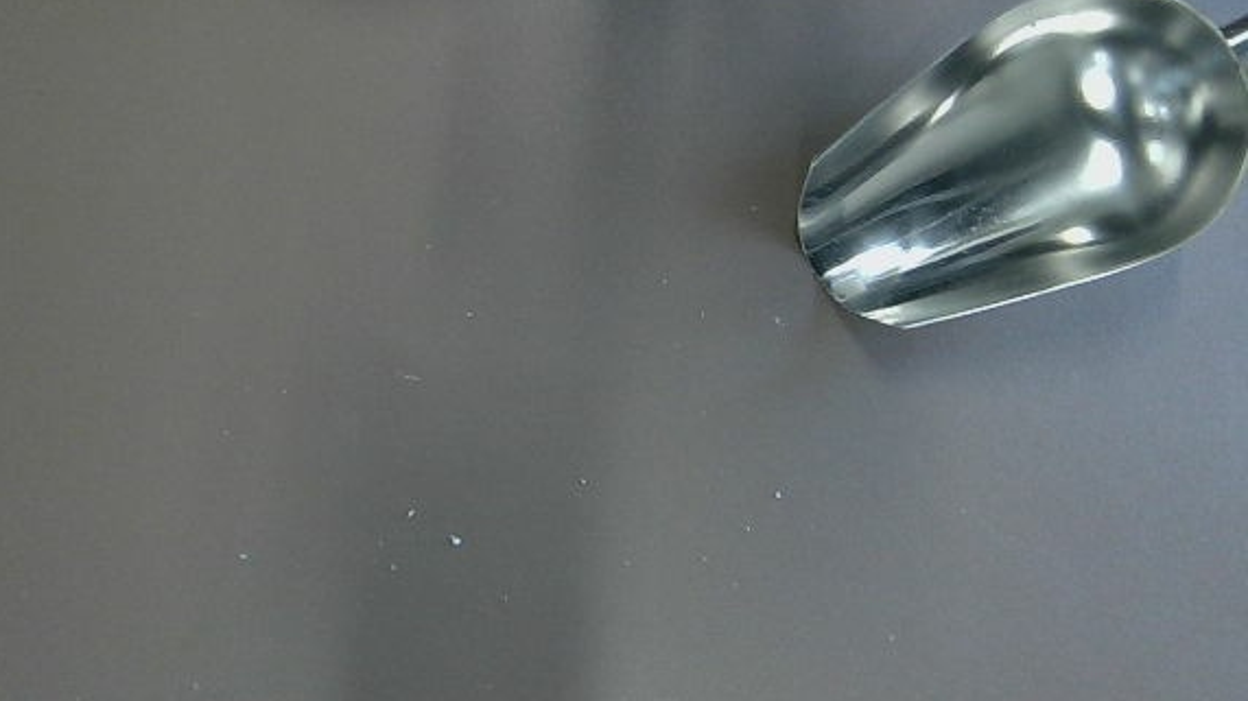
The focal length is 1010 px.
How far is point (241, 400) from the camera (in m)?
0.38
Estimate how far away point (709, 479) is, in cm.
36.7
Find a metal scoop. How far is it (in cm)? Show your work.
Position in the image: (1076, 138)
Endpoints: (976, 36), (1096, 276)
Size in pixels = √((1096 - 976)² + (276 - 36)²) = 268 px
Physical size ≈ 9.6 cm
Distance = focal length · physical size / size in pixels = 1010 · 9.6 / 268 = 36.2 cm
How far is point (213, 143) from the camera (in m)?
0.40
